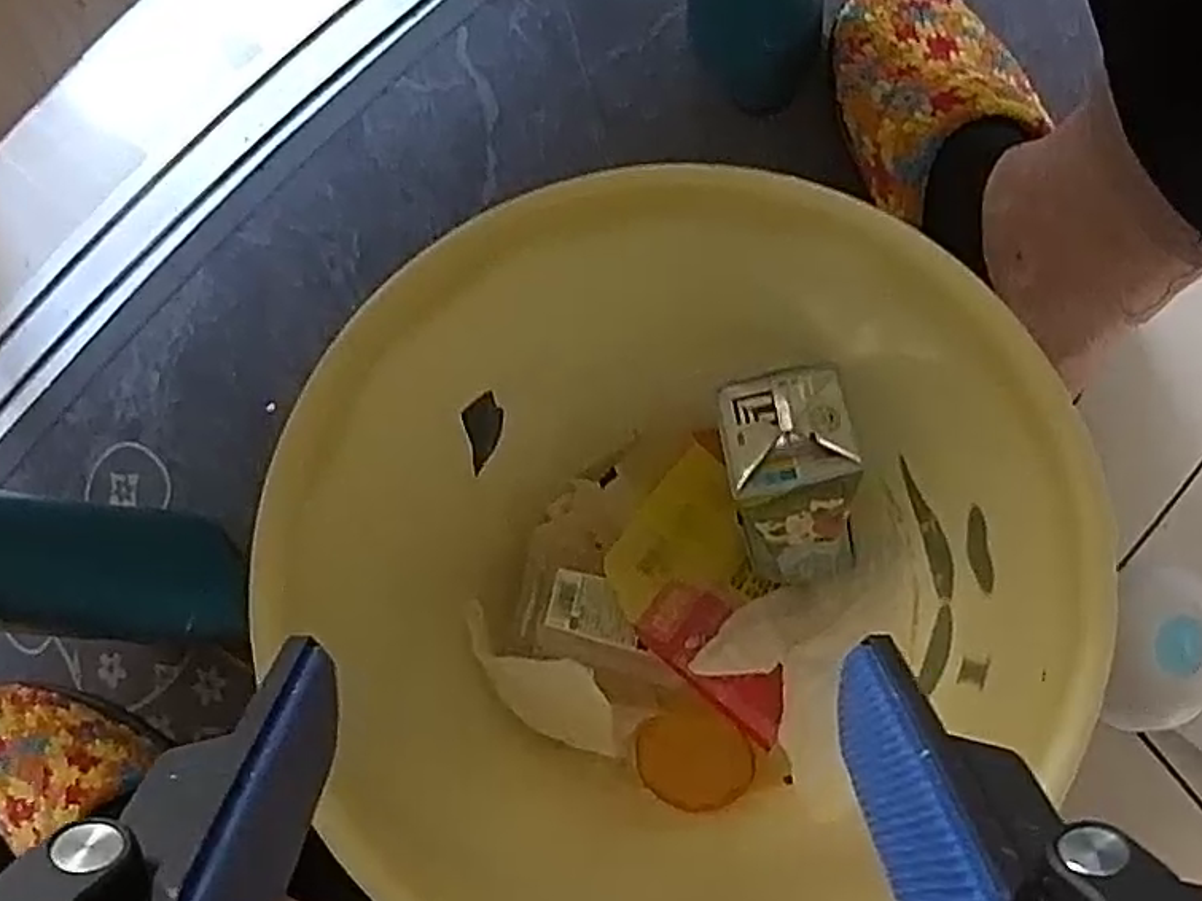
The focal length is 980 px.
> When adding a border on one side to centre the small carton at (788, 478), which side is left without a border, right or left?
Left
> Were the photo reflected across its horizontal midline, where would the small carton at (788, 478) end up, right or left?
Right
